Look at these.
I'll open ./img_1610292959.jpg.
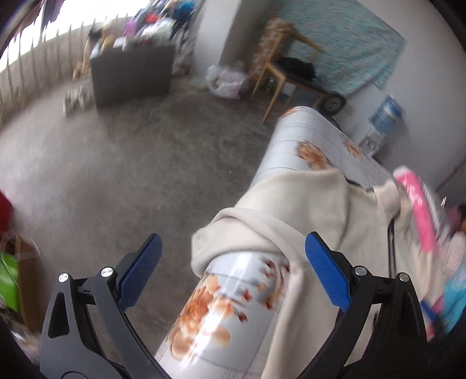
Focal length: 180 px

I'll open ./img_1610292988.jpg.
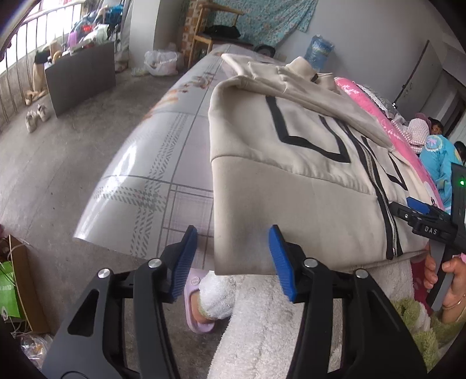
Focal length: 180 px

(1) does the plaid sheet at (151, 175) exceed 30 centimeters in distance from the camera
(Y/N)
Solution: N
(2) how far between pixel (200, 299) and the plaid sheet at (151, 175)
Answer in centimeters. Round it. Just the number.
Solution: 36
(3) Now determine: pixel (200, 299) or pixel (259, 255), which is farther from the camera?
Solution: pixel (200, 299)
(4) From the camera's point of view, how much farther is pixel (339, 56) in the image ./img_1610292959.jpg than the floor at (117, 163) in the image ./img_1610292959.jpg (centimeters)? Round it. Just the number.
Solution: 47
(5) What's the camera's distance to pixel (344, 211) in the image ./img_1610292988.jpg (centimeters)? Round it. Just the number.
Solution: 15
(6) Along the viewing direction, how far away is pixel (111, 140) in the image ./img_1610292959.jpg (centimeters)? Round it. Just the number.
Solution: 76
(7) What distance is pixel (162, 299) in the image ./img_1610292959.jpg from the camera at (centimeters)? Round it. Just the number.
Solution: 49
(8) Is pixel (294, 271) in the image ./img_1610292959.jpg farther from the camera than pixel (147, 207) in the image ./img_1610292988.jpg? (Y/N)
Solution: Y
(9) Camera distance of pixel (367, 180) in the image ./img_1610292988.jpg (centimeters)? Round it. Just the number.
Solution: 20
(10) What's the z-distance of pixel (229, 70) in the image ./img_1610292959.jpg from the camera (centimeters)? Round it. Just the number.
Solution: 120
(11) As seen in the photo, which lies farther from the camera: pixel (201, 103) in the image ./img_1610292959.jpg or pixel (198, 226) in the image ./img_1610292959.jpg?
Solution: pixel (201, 103) in the image ./img_1610292959.jpg
